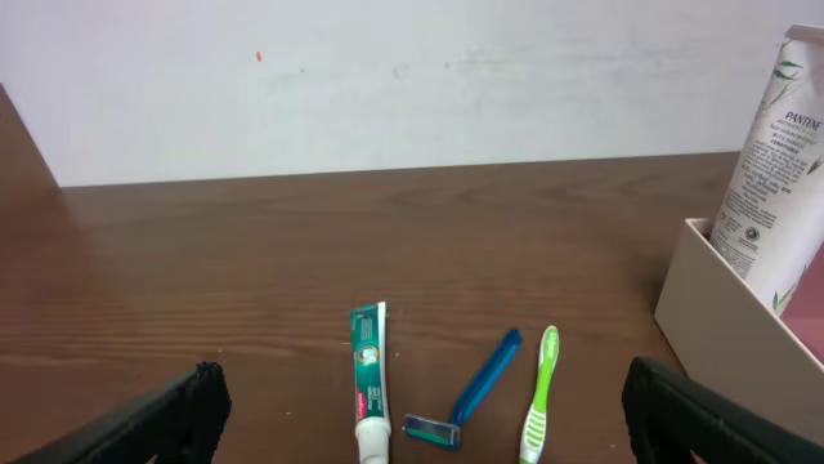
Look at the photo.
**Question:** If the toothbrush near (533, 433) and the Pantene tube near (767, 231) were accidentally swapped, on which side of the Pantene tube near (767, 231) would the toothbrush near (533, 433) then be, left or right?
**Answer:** right

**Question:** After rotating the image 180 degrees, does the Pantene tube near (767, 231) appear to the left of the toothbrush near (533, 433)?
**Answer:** yes

